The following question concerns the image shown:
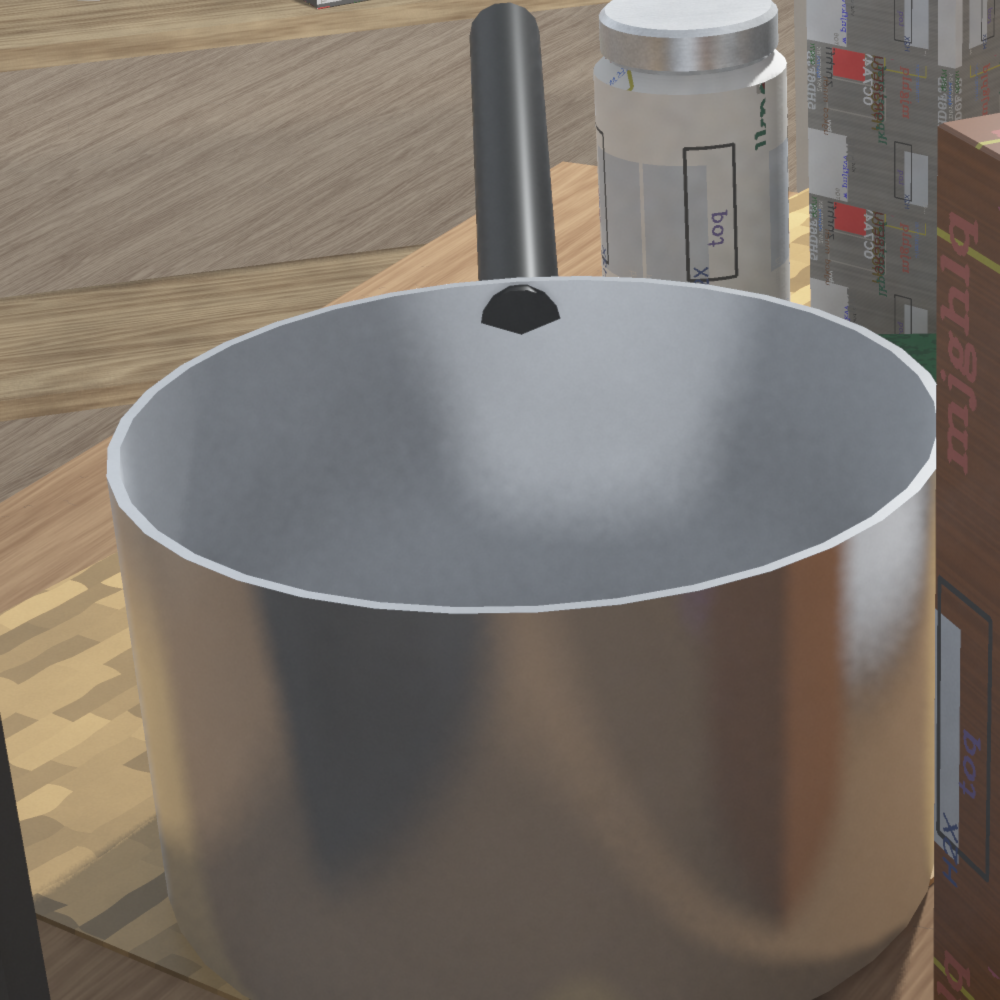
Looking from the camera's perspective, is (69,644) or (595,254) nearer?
(69,644)

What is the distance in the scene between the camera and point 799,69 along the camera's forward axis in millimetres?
1490

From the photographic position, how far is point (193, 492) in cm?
78.7

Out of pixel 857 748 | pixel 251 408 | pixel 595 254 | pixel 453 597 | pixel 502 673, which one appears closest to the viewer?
pixel 502 673

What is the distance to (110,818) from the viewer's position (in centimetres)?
80.4

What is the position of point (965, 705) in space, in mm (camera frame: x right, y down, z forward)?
(98, 43, 646)

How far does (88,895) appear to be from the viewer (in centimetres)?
77.0

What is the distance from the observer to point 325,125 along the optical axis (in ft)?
11.183

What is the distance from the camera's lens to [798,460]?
80.9 cm

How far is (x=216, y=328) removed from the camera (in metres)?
2.156

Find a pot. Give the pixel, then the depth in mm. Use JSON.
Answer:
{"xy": [543, 732], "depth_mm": 656}

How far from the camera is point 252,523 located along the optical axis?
811 millimetres

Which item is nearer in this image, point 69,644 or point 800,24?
point 69,644

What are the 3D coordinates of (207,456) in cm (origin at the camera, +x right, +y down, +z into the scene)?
(-7.5, -1.1, 79.1)

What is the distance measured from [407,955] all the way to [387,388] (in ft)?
0.627

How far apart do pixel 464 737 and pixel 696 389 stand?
0.193 meters

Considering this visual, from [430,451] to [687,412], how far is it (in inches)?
2.78

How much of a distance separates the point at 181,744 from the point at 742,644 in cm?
13.7
